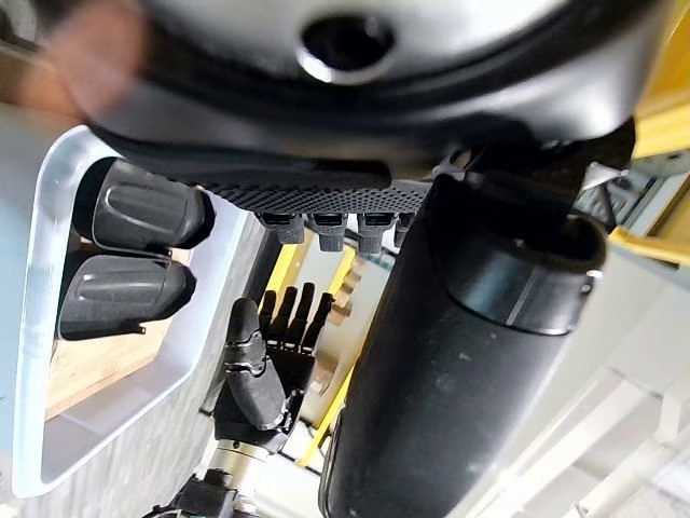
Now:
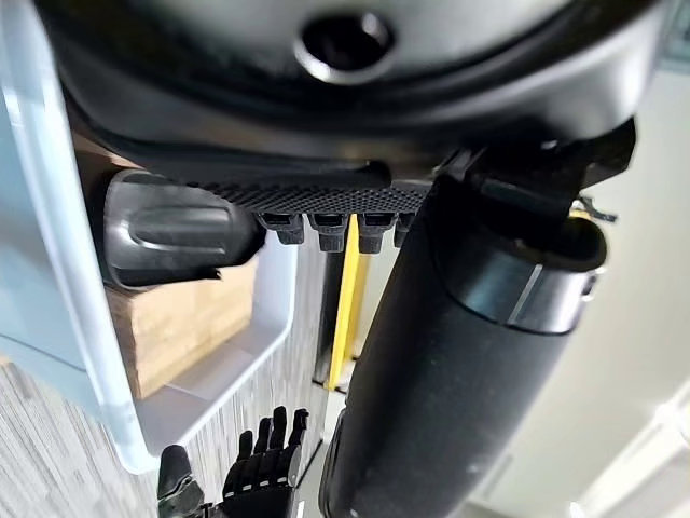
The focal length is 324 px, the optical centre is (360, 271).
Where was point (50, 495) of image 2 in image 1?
out of view
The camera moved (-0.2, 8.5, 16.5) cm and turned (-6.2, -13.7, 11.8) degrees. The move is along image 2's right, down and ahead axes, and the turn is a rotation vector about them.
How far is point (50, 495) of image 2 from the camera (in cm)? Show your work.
Same point in image 1: out of view, so can't triangulate
Depth: about 68.8 cm
